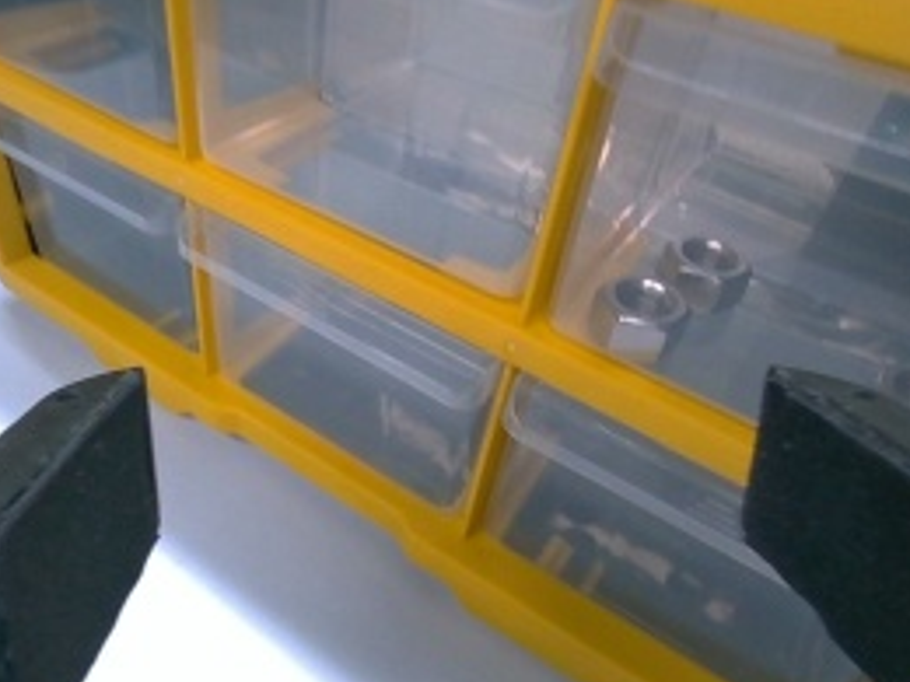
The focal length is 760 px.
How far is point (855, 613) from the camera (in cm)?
8.1
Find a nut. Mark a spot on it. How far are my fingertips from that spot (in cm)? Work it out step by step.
Where the fingertips would meet: at (447, 404), depth ~ 11.2 cm
Nut: at (701, 264), depth ~ 16.2 cm
Ahead = object depth - fingertip depth = 16.2 - 11.2 = 5.0 cm
Right of the fingertips ~ 5.8 cm
Down from the fingertips ~ -2.7 cm
Total distance = sqrt(ahead**2 + right**2 + down**2) = sqrt(5.0**2 + 5.8**2 + (-2.7)**2) = 8.1 cm
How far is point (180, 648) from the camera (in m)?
0.246
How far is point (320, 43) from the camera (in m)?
0.192
